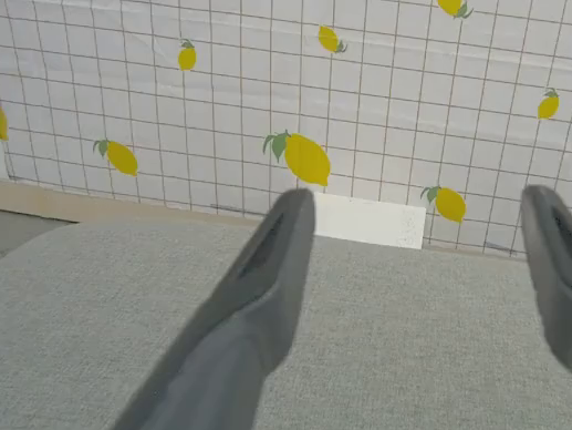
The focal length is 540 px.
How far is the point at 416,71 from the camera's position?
836 mm

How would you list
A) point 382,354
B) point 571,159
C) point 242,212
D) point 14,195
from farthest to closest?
1. point 14,195
2. point 242,212
3. point 571,159
4. point 382,354

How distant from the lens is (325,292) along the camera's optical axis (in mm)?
381

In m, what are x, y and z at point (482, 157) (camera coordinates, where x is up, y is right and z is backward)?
(0.095, 0.327, -0.871)

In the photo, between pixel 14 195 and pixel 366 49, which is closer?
pixel 366 49

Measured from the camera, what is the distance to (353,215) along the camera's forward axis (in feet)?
3.015

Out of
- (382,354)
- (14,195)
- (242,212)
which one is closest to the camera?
(382,354)

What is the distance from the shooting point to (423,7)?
786mm

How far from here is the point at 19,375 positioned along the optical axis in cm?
32.7

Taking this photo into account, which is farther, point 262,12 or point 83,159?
point 83,159

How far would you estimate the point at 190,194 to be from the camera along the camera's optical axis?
106.5cm

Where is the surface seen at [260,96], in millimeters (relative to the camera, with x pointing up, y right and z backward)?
(201, -43, -932)

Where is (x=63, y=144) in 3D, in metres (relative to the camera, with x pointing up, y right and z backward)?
(0.134, -0.403, -1.086)

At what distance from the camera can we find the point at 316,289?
38.3 centimetres

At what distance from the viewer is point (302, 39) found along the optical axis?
0.863 meters

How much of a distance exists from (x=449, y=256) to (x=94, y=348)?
250mm

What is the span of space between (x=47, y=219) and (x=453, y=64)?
847 mm

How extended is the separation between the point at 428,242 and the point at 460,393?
699 millimetres

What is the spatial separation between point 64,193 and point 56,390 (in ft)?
2.917

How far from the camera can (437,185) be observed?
36.15 inches

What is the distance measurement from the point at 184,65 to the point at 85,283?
0.611 m

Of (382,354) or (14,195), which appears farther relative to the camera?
(14,195)

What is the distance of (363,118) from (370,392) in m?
0.659
